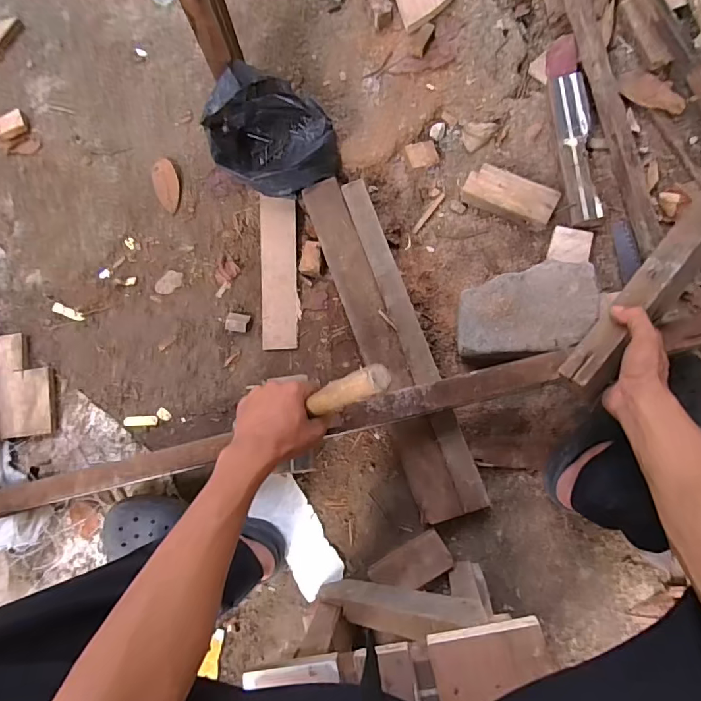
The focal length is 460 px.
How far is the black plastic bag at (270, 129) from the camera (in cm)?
74.4
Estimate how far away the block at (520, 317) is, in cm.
69.5
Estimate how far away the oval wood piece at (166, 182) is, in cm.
81.0
